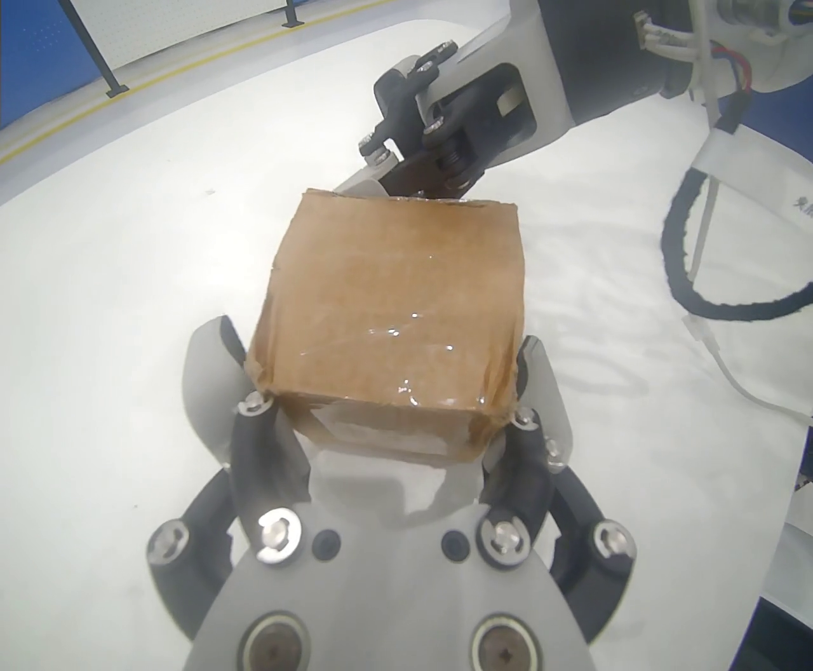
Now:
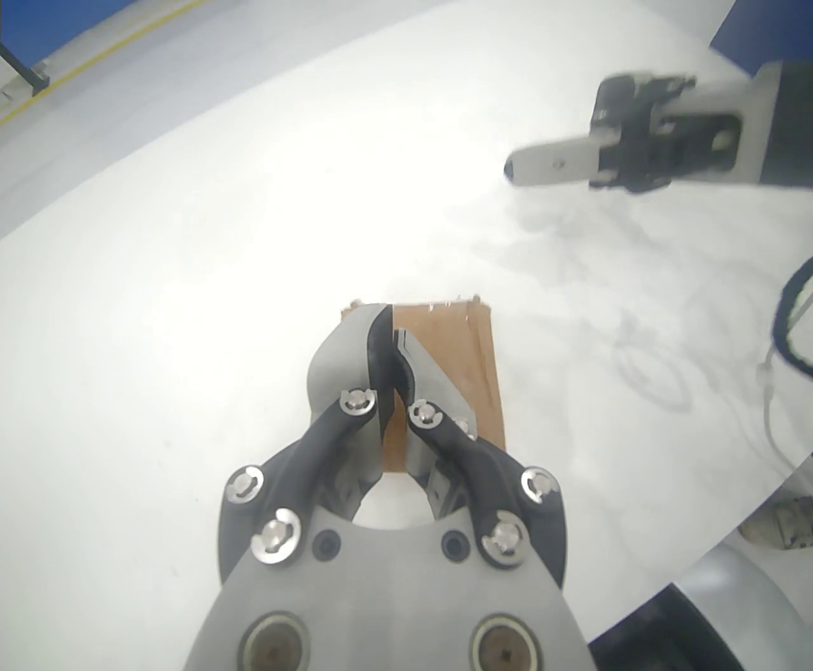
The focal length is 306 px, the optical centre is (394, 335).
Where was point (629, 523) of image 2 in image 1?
[694, 504]
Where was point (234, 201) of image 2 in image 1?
[92, 242]
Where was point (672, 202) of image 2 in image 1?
[577, 164]
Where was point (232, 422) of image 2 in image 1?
[86, 538]
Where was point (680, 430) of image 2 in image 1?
[692, 370]
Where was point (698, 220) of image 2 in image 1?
[608, 174]
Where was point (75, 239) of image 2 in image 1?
out of view
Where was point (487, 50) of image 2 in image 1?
[365, 78]
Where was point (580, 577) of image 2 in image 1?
[670, 608]
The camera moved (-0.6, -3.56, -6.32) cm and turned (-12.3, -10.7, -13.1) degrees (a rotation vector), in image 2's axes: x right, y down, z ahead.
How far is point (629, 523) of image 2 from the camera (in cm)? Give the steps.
Match in image 1: (694, 504)
Lens distortion: too large to triangulate
Estimated depth ≈ 18.2 cm
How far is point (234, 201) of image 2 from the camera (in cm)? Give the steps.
Match in image 1: (92, 242)
Lens distortion: too large to triangulate
Estimated depth ≈ 30.0 cm
